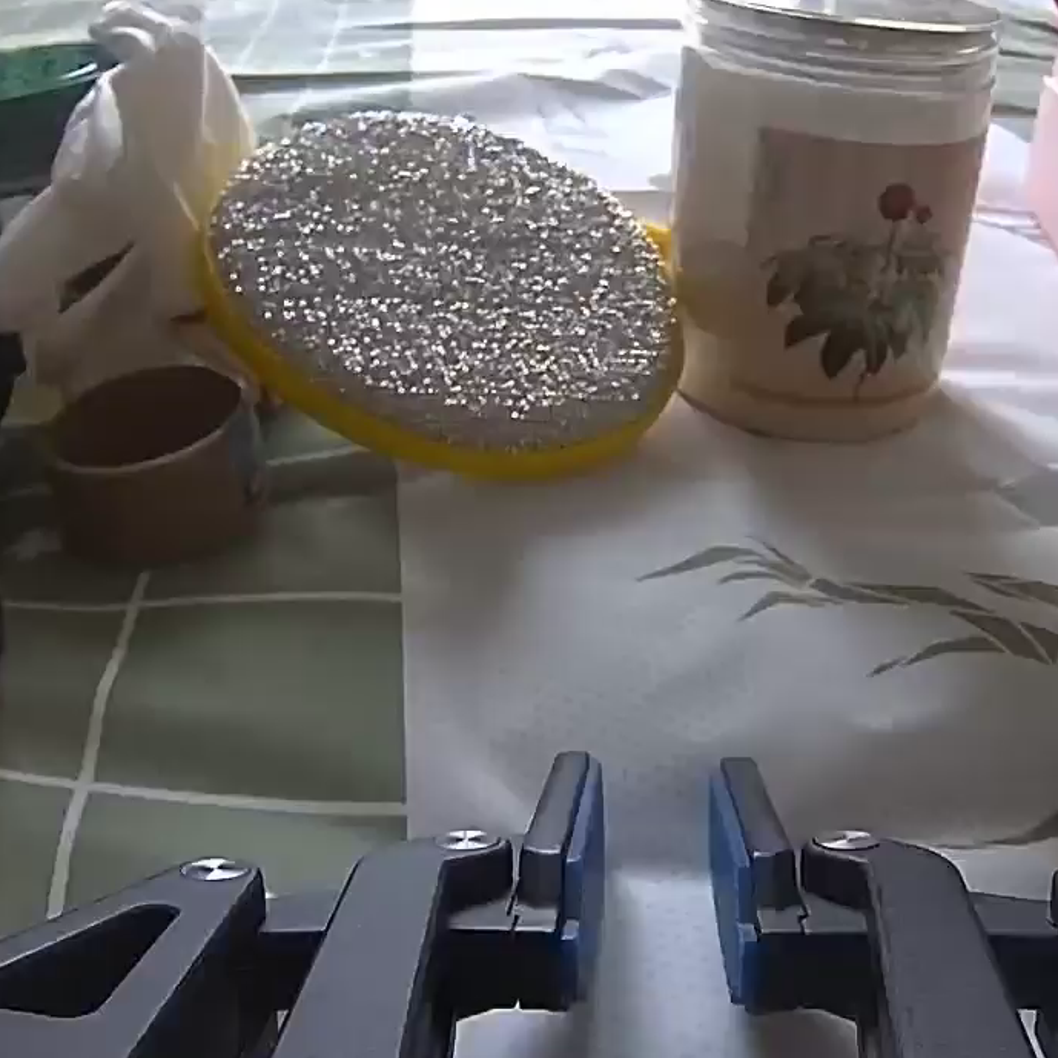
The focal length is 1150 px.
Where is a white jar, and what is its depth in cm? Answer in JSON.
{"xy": [833, 197], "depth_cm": 23.8}
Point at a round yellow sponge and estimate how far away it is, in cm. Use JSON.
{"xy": [441, 297], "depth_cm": 23.1}
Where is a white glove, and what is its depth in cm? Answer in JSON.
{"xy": [126, 197], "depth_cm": 21.9}
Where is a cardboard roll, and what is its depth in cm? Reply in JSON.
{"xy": [157, 466], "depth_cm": 19.1}
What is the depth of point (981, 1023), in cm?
7.2
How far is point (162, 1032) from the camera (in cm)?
6.9
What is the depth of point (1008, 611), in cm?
21.0
